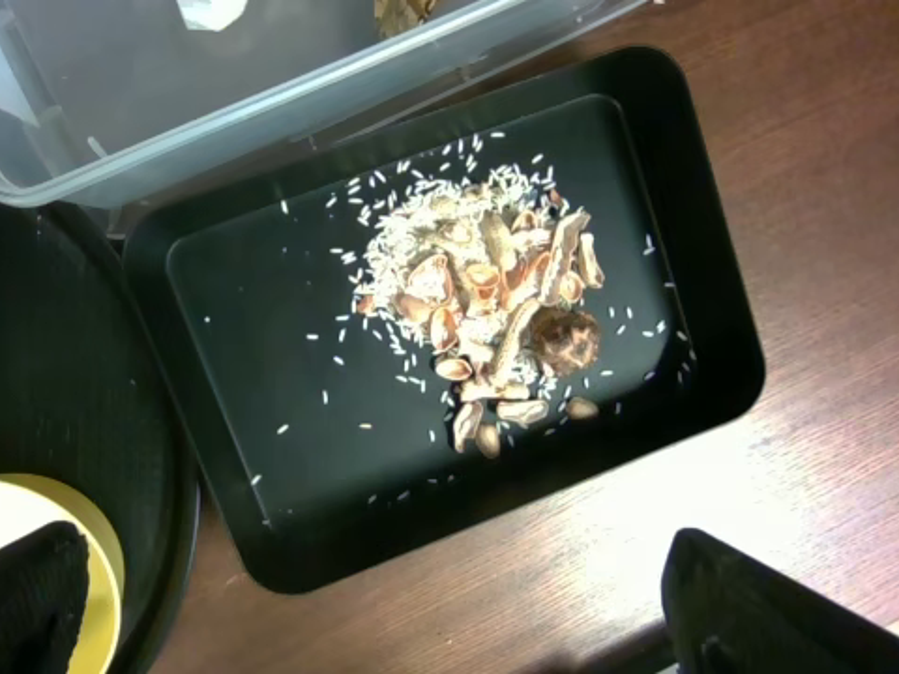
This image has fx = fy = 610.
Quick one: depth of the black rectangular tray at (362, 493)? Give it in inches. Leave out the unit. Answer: 12.6
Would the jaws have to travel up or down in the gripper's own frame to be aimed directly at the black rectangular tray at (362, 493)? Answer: down
